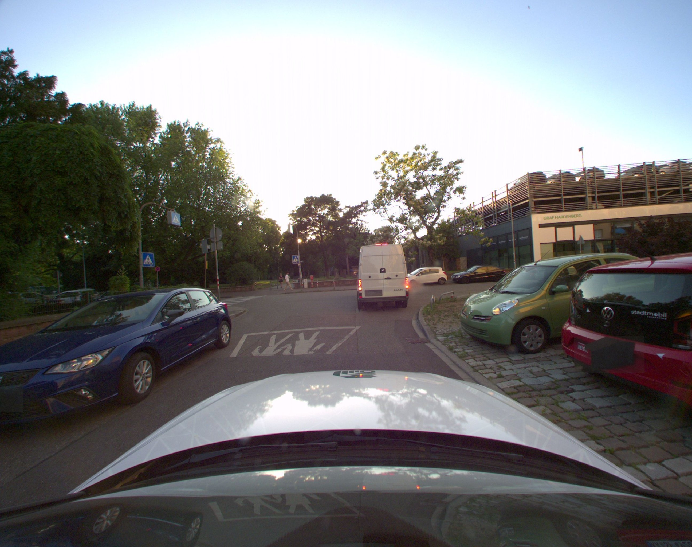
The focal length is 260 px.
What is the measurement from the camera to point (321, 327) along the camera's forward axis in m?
7.37

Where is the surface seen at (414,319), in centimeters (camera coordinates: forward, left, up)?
(828, -202, -149)

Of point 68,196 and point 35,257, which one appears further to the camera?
point 35,257

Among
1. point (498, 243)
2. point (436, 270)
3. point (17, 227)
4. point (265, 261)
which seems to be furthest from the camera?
point (265, 261)

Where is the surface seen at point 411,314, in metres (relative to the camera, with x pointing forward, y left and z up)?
(9.12, -2.14, -1.48)

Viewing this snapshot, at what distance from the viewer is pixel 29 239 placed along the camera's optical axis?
6832 millimetres

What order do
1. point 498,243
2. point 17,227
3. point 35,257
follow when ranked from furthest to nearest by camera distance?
point 498,243 > point 35,257 > point 17,227

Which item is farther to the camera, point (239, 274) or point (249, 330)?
point (239, 274)

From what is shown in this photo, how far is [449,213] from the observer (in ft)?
77.5

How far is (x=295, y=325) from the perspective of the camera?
7.83 m

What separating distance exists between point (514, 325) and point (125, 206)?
32.5 ft

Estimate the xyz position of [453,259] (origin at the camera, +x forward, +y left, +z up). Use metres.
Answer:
(38.96, -15.44, 1.86)

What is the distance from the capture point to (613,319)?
104 inches

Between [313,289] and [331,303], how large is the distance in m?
12.3

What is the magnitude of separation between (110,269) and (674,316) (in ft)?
127

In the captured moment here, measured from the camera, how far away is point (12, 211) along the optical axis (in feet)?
18.9

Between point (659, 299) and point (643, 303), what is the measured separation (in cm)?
15

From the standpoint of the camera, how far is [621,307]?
259 centimetres

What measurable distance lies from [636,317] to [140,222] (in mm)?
11104

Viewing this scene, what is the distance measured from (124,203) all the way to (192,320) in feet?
16.6

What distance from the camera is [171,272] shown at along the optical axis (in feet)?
105

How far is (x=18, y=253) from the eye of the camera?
7994 millimetres

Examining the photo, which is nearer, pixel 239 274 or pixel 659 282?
pixel 659 282
